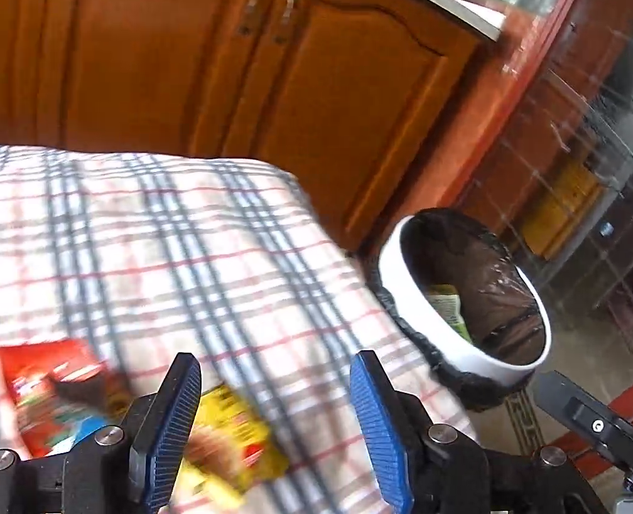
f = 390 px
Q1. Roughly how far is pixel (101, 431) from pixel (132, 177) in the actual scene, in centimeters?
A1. About 27.3 centimeters

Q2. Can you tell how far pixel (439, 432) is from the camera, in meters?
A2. About 0.080 meters

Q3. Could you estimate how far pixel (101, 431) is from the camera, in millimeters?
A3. About 72 millimeters

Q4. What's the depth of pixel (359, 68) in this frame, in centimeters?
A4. About 78.1 centimeters

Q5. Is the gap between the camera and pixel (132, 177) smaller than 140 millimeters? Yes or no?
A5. No

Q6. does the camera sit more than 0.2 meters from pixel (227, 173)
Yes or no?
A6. Yes

